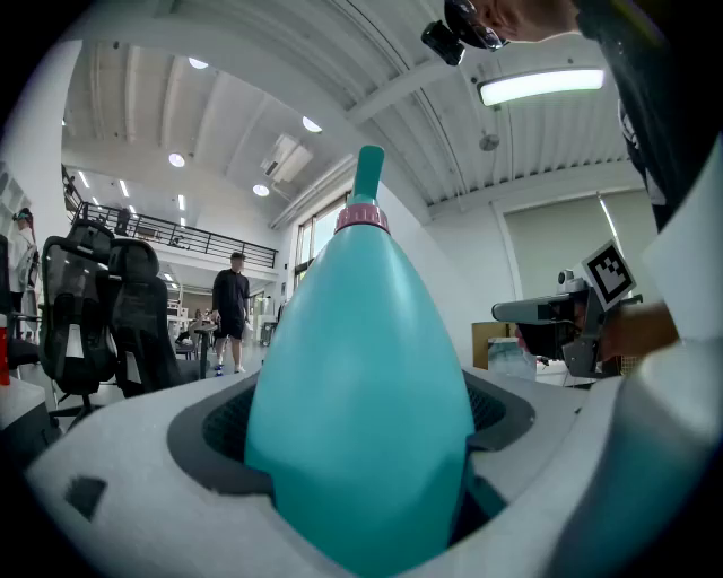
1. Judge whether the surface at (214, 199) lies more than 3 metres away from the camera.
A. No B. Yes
B
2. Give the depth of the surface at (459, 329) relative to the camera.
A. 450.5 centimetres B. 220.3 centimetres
B
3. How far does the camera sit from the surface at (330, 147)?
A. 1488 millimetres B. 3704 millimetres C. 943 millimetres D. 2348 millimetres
B
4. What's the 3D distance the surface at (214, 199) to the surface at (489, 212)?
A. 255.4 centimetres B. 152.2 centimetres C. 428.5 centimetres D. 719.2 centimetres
D
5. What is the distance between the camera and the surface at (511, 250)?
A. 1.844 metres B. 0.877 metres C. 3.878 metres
A
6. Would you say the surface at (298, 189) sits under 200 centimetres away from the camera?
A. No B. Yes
A
